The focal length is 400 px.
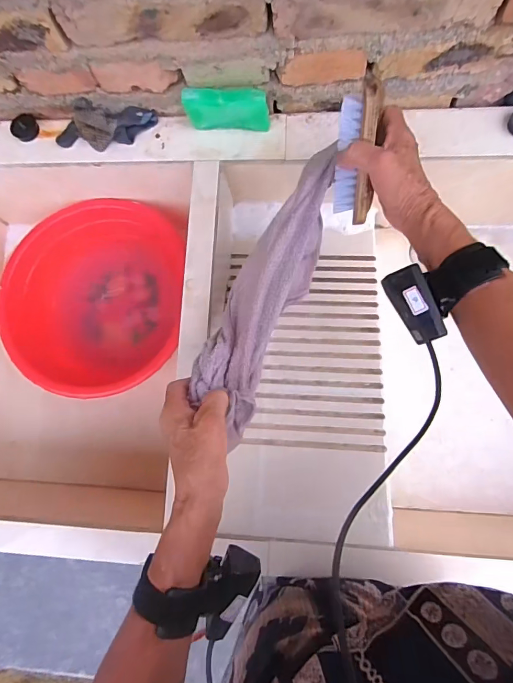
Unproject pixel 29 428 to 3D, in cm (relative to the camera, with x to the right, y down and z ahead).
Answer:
(-40.3, 15.4, 71.2)

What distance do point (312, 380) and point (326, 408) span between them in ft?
0.14

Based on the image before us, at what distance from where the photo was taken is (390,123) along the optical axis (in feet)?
1.28

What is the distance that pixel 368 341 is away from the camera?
55.0 centimetres

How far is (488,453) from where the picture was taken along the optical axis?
585 millimetres

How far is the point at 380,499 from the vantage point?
457 millimetres

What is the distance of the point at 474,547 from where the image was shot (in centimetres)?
44.4

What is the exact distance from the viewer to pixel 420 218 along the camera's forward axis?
14.36 inches

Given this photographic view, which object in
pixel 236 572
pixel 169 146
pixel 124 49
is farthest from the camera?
pixel 169 146

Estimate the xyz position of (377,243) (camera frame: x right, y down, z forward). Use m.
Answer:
(0.186, -0.150, 0.614)

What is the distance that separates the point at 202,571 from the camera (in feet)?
1.07

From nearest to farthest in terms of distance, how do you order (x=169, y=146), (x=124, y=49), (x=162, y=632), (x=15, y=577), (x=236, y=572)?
(x=162, y=632) → (x=236, y=572) → (x=124, y=49) → (x=169, y=146) → (x=15, y=577)

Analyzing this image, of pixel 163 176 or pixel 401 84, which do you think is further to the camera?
pixel 163 176

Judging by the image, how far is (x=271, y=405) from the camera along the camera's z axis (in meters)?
0.52

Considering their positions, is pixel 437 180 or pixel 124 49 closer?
pixel 124 49

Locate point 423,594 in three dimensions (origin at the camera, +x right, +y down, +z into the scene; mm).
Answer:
(127, 193, 304)

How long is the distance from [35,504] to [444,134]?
86.2 cm

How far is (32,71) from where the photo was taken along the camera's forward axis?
19.84 inches

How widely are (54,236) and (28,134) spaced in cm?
14.8

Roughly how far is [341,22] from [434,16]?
9.4 cm

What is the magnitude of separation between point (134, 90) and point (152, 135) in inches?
2.17

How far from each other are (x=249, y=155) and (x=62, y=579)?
4.326 feet
